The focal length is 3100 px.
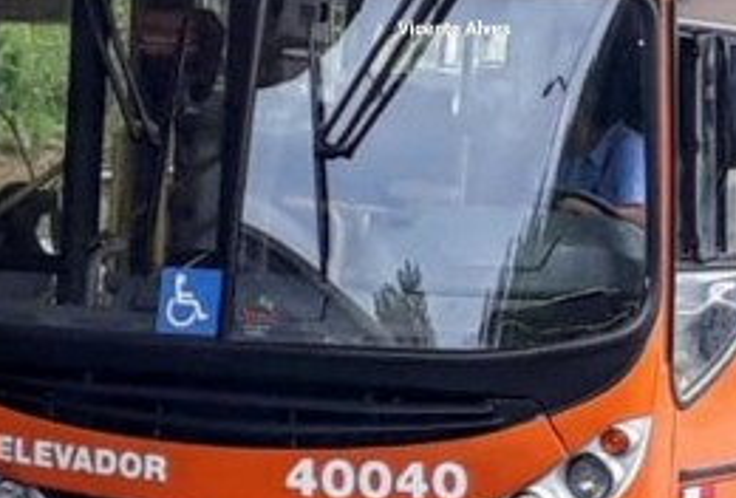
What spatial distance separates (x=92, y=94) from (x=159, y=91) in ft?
0.75

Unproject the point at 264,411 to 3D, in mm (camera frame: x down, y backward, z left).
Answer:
(473, -9042, 300)

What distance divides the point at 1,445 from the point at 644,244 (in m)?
2.04

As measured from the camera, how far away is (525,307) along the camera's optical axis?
8988 mm

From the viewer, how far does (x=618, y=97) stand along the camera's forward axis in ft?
30.0

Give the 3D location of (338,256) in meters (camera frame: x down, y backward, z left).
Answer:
(0.02, -9.06, 0.09)

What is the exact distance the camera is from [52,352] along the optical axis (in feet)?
30.6

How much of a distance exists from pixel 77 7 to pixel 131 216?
0.70m

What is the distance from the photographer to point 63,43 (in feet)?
31.4

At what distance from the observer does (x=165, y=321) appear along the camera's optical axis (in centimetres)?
920

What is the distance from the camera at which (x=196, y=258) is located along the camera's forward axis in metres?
9.21

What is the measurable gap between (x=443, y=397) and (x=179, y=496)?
0.84 meters

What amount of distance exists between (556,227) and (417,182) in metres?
0.42

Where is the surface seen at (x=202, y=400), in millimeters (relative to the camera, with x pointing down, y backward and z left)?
(443, -9099, 483)

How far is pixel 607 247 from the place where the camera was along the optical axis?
9.07 m

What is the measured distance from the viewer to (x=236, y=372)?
9063mm

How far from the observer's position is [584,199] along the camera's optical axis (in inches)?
356

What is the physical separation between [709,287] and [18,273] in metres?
2.11
